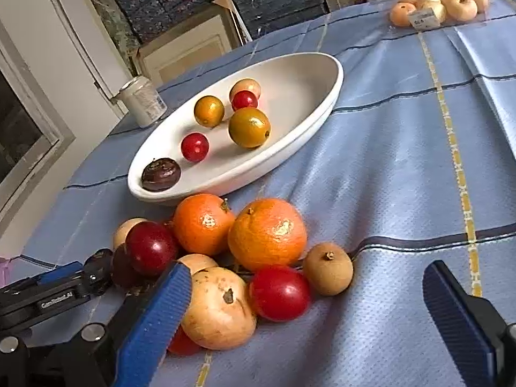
For reaching the plate seen at (x=300, y=85), does the red tomato seen at (x=279, y=293) go up or down in the picture?
Answer:
up
If a person carried the plate seen at (x=300, y=85) to the red tomato seen at (x=279, y=293), would they be moving it farther from the camera or closer to the camera?
Answer:
closer
Is the red tomato seen at (x=279, y=293) wider than 1.8 centimeters across?
Answer:
yes
